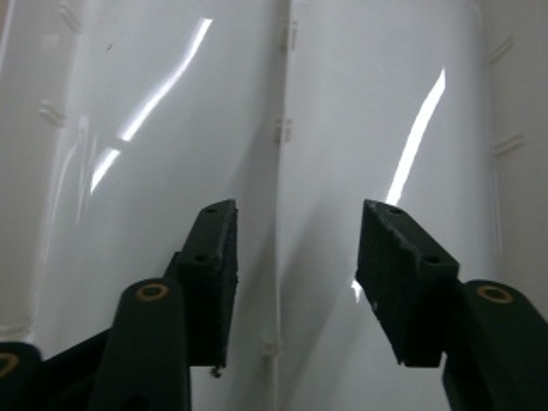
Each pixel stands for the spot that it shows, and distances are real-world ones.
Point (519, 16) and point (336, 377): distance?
149 millimeters.

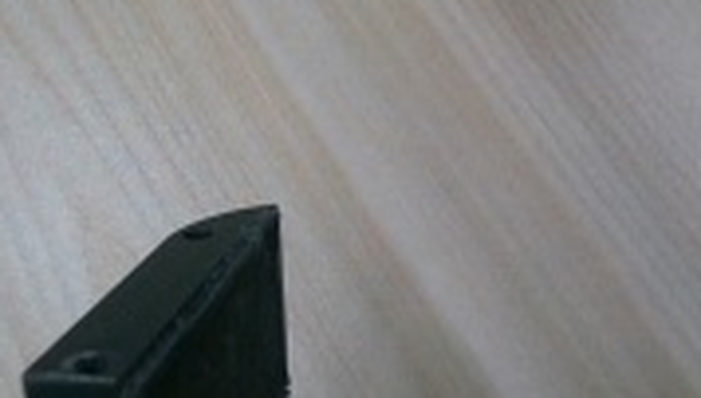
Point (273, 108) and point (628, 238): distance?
64 millimeters.

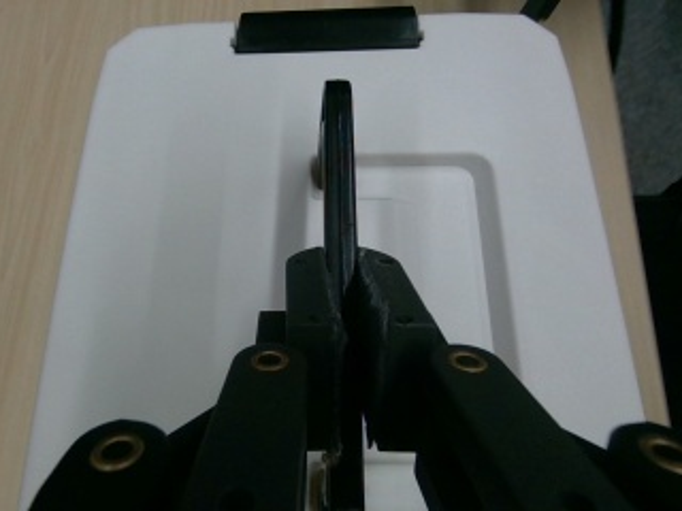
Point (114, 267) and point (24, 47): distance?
285 millimeters.

